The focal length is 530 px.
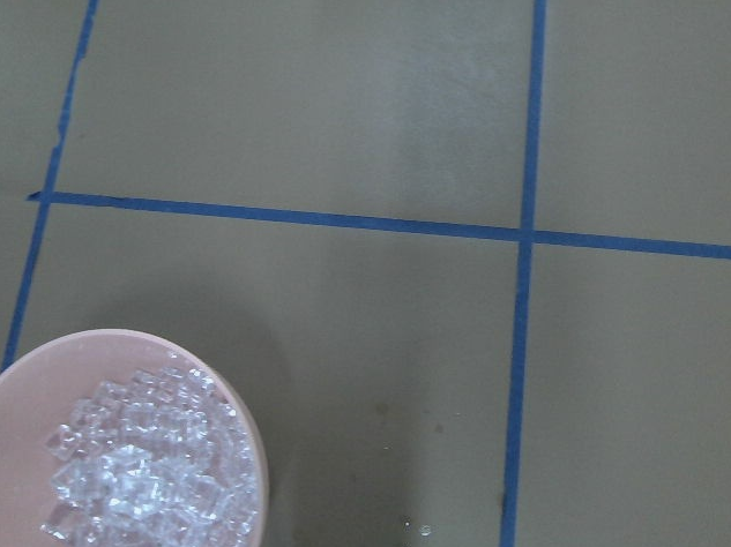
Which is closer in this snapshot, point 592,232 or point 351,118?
point 592,232

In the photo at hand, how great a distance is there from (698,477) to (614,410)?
2.69 inches

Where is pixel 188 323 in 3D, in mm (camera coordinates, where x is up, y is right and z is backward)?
(-40, -141, -426)

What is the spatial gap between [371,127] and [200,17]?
19.3cm

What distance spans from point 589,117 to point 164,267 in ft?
1.19

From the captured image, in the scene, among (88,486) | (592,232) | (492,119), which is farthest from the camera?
(492,119)

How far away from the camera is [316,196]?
1.426ft

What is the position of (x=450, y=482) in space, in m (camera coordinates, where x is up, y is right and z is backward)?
(-0.150, 0.061, -0.382)

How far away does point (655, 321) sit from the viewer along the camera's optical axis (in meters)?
0.39

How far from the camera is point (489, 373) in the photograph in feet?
1.29

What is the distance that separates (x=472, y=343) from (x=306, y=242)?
0.15m

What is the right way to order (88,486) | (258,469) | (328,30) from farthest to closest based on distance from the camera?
(328,30) > (88,486) > (258,469)

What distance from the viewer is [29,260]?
453 millimetres

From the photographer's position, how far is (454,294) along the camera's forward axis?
1.336ft

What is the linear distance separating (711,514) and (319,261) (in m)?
0.33

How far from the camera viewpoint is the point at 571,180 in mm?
414

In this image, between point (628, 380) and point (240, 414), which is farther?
point (628, 380)

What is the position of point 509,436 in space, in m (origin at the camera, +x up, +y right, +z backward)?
(-0.117, 0.104, -0.383)

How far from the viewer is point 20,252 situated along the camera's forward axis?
45.5cm

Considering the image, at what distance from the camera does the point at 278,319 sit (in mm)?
418

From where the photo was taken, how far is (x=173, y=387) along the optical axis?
14.90 inches

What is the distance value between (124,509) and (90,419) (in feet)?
0.24
